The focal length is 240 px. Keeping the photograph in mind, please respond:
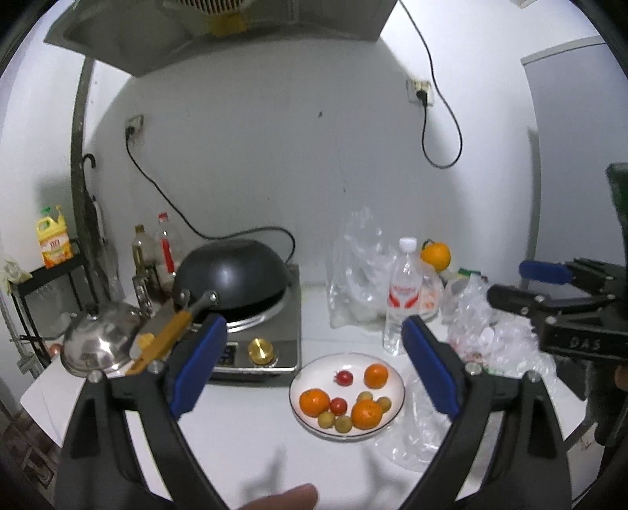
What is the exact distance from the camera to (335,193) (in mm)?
699

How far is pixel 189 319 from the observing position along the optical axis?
0.390 m

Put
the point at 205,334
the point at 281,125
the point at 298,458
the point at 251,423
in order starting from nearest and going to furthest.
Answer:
the point at 205,334
the point at 298,458
the point at 251,423
the point at 281,125

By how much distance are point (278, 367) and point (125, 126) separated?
0.958 m

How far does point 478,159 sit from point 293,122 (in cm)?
64.3

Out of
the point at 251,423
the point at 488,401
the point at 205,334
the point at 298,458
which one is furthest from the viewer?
the point at 251,423

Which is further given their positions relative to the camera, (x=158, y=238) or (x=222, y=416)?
(x=158, y=238)

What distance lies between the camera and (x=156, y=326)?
394 mm

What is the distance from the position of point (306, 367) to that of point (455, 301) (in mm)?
333

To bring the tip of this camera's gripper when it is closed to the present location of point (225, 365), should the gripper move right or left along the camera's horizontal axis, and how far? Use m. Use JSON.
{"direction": "left", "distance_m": 0.138}

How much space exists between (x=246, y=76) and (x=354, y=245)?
24.53 inches

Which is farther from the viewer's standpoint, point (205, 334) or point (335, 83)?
point (335, 83)

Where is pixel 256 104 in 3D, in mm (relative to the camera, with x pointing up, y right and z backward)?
(452, -169, -618)

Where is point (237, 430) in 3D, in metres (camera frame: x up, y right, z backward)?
(-0.265, -0.112, -0.274)

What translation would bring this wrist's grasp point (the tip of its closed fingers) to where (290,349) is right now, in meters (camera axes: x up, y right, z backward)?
(-0.120, -0.036, -0.235)

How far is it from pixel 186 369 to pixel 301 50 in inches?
33.25

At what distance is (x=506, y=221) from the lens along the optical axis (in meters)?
0.713

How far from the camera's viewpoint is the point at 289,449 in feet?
0.805

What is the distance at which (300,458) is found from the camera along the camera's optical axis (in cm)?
23.2

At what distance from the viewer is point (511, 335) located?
33.1cm

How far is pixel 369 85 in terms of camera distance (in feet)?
1.970

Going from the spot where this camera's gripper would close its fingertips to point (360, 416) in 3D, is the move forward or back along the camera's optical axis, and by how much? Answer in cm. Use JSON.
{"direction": "forward", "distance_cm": 12.9}

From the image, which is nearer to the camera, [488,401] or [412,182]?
[488,401]

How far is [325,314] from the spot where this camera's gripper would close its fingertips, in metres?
0.488

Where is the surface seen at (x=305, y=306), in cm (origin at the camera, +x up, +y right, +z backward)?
(-14.7, -1.9, -64.5)

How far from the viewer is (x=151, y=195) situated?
26.92 inches

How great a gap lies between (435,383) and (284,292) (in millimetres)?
469
